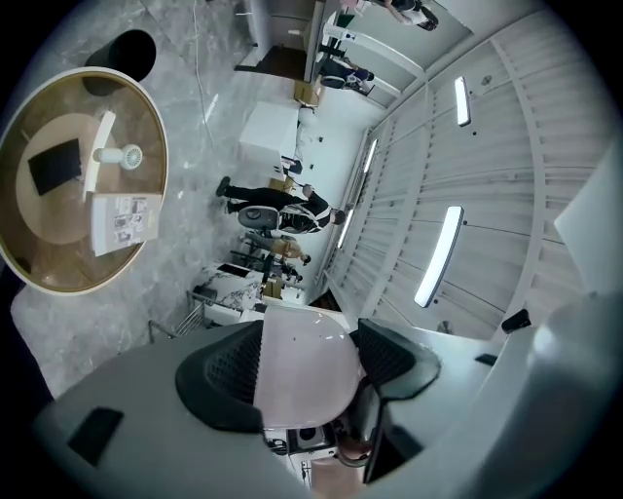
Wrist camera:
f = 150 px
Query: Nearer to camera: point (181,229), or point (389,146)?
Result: That would be point (181,229).
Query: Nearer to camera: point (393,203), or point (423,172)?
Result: That would be point (423,172).
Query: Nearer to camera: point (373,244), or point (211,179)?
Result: That would be point (211,179).
